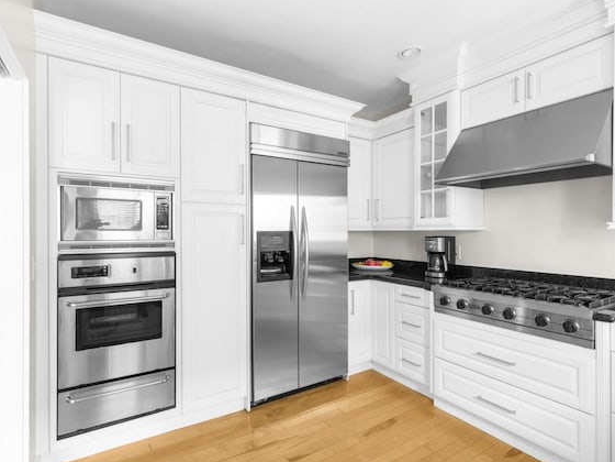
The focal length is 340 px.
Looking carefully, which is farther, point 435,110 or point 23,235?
point 435,110

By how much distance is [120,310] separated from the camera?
2138 mm

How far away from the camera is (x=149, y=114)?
2238 millimetres

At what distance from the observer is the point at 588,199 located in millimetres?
2367

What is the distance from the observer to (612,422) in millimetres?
1805

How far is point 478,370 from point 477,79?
2140 millimetres

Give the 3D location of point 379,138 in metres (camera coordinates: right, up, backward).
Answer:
(0.74, 0.96, -3.59)

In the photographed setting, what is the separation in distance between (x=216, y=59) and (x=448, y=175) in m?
2.14

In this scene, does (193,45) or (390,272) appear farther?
(390,272)

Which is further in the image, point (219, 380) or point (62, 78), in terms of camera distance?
point (219, 380)

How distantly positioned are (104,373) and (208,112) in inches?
72.5

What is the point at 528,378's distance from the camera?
213 centimetres

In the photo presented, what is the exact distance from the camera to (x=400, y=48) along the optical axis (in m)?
2.72

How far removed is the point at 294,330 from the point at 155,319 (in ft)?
3.58

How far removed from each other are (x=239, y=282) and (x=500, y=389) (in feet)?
6.24

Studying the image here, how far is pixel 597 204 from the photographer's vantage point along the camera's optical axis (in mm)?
2317

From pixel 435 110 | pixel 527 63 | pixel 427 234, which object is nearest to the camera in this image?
pixel 527 63

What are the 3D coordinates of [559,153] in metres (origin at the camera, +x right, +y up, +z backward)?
(1.48, 0.46, -2.07)

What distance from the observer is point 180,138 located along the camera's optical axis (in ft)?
7.70

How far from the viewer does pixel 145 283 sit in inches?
87.1

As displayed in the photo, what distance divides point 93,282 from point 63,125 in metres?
0.93

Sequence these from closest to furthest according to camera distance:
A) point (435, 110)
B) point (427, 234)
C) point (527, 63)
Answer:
point (527, 63) → point (435, 110) → point (427, 234)

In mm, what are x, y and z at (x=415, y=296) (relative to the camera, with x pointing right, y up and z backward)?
(908, -550, -2929)
